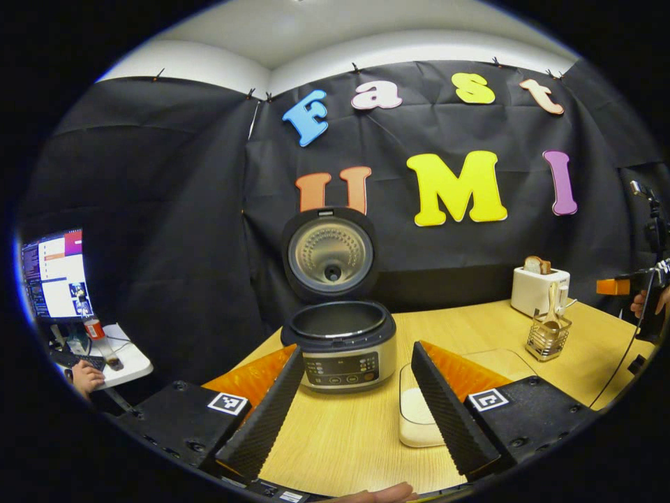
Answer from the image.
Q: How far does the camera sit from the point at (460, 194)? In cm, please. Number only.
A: 61.5
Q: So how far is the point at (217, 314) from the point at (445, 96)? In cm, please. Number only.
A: 134.1
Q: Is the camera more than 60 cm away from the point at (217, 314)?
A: Yes.
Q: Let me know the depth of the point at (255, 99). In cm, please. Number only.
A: 92.5
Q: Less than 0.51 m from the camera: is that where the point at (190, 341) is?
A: No.
